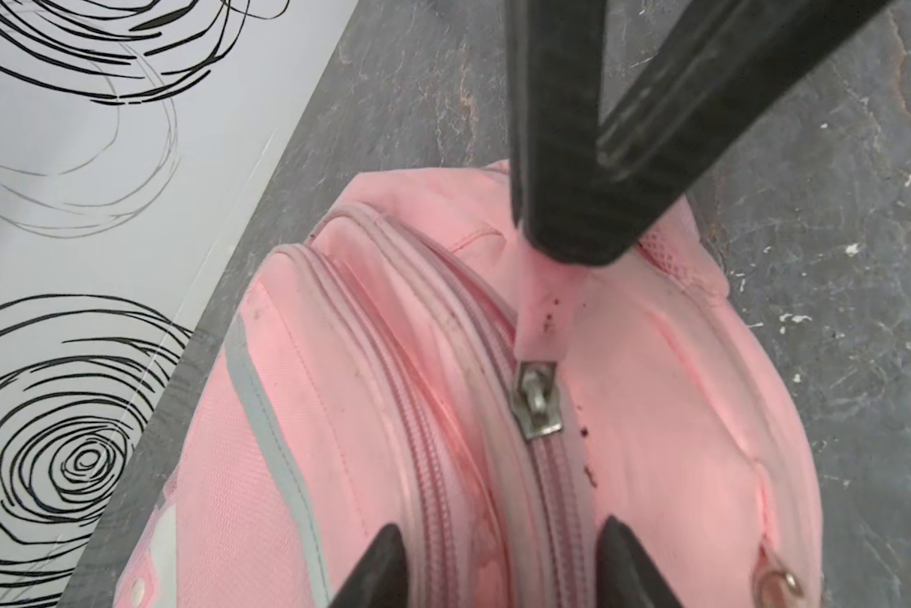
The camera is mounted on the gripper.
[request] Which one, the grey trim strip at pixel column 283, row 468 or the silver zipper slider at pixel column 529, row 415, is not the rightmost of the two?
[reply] The grey trim strip.
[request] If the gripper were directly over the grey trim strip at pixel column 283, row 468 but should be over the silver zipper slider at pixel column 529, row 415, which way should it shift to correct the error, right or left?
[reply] Right.
